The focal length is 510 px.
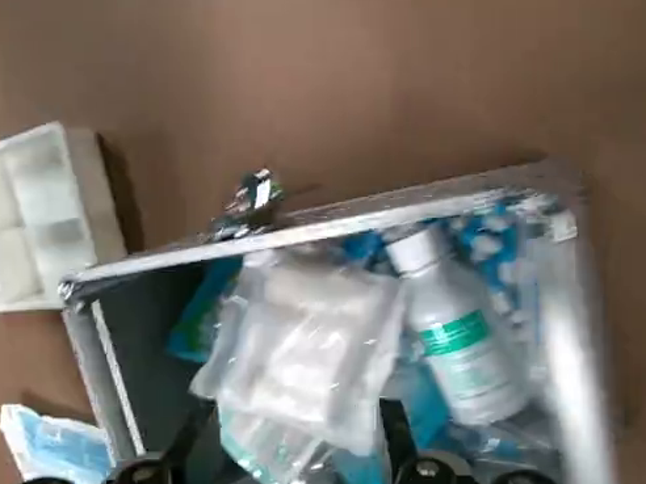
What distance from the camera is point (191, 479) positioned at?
11.8 cm

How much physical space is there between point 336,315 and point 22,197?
1.173 ft

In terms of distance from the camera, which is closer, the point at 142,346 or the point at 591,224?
the point at 591,224

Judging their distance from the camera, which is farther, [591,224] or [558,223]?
[591,224]

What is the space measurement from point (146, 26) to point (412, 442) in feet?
1.131

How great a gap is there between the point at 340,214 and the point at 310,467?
0.482 ft

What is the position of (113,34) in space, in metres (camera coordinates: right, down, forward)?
(-0.155, -0.154, 0.376)

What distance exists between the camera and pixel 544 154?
257 millimetres

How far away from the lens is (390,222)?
171 mm

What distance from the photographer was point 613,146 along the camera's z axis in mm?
242

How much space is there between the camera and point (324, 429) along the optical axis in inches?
9.85

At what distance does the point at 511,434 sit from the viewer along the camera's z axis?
26.5 cm

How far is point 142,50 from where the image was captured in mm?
366

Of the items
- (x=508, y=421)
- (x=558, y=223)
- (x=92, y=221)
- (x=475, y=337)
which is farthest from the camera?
(x=92, y=221)

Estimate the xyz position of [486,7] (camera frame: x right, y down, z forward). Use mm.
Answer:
(83, -119, 255)

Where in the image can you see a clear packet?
[301, 370]

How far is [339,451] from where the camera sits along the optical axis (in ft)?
0.917

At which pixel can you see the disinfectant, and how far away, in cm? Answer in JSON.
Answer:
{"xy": [460, 344], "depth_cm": 24.1}

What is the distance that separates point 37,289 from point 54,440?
0.162m
